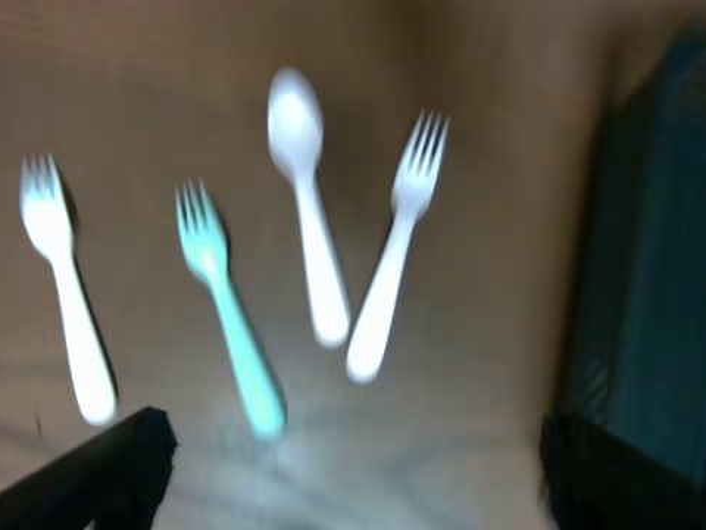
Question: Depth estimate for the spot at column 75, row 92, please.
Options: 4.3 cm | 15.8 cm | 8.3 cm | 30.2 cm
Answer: 30.2 cm

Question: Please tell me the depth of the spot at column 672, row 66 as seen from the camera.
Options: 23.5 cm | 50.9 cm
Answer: 23.5 cm

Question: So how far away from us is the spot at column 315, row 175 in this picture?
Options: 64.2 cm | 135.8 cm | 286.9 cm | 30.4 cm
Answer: 30.4 cm

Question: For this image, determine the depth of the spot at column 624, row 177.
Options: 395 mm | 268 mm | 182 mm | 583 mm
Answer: 268 mm

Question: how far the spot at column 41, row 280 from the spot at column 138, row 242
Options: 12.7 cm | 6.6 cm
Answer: 6.6 cm

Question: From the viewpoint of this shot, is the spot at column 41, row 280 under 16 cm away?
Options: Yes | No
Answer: No

